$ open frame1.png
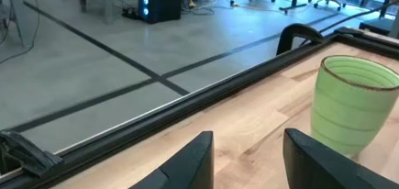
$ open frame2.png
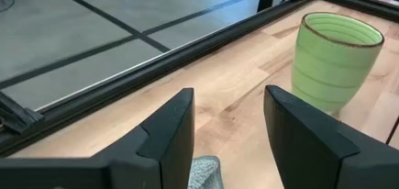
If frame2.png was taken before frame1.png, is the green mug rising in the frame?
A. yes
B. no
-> B. no
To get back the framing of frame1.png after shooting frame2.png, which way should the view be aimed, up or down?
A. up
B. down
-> A. up
